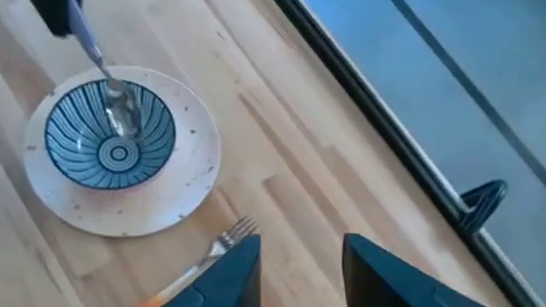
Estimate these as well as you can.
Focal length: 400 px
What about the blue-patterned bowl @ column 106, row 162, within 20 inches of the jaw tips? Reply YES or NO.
YES
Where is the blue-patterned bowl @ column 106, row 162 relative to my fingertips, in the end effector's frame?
left by 7.2 inches, down by 2.9 inches, forward by 12.2 inches
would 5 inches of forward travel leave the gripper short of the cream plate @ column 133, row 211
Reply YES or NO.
YES
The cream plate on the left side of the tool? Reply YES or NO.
YES
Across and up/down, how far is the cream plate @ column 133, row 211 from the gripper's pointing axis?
left by 6.1 inches, down by 4.8 inches
